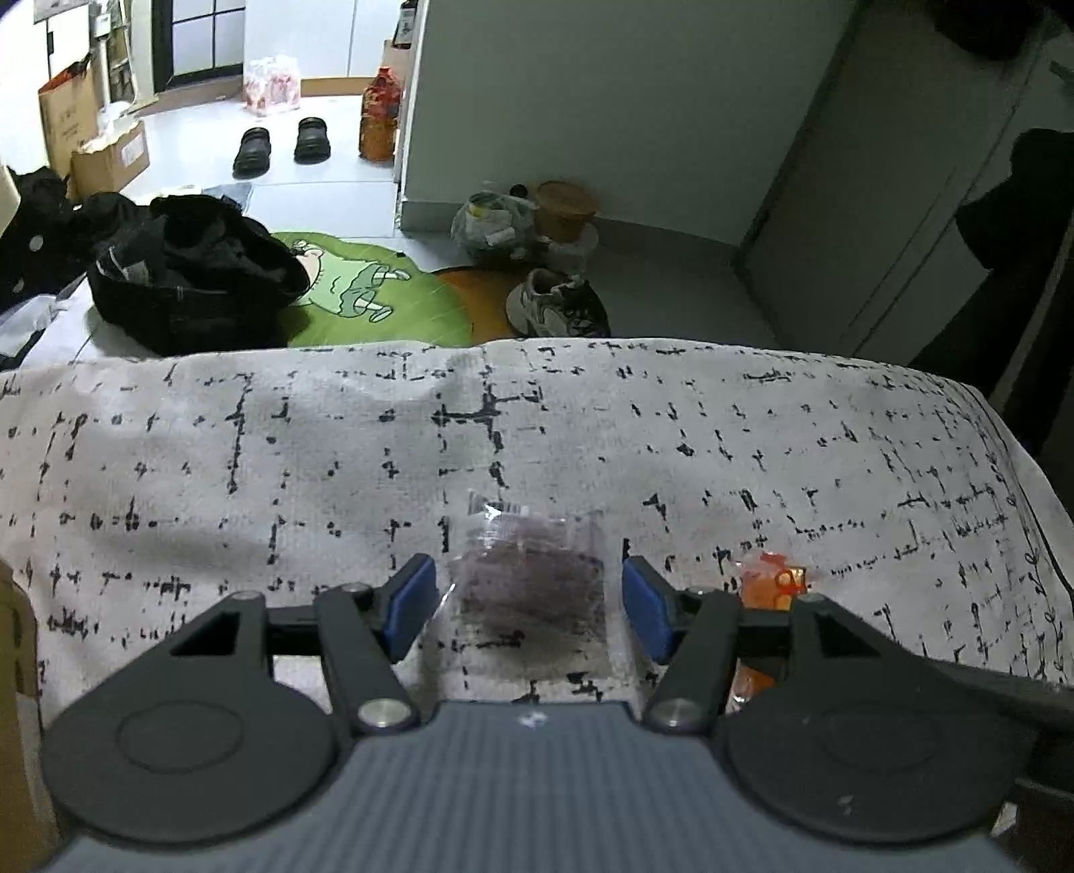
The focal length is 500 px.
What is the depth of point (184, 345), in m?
0.593
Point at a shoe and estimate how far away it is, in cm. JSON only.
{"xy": [558, 309], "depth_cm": 80.3}
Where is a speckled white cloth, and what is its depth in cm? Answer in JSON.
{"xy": [269, 471], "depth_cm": 15.7}
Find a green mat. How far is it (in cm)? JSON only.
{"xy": [363, 296], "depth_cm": 87.4}
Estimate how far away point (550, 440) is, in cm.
18.6
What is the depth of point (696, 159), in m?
0.994
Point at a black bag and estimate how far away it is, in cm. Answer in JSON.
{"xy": [195, 283], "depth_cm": 61.1}
